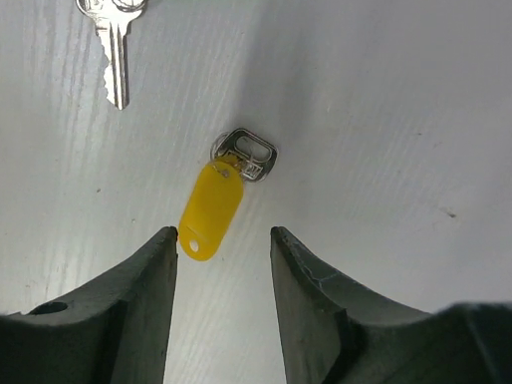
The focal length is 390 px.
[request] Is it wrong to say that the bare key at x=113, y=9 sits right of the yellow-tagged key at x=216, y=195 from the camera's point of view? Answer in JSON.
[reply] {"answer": "yes"}
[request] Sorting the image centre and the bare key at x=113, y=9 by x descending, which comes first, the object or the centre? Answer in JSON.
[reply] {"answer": "the centre"}
